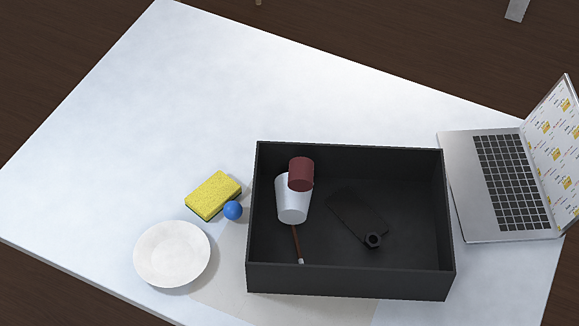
### What's the 3D distance the laptop at pixel (517, 174) to the sponge at pixel (212, 195)?
0.69m

### How far off is the sponge at pixel (212, 195) from whoever took this picture?
1.52m

### Estimate depth: the pencil at pixel (296, 244).
1.46m

### how far away is the pencil at pixel (296, 244) from the cylinder at pixel (300, 174)
0.15m

### Distance of the laptop at pixel (517, 174) from the lens?
1.58m

### Depth reading at the cylinder at pixel (300, 174)?
1.42m

### Depth estimate for point (194, 264), please.
1.43m

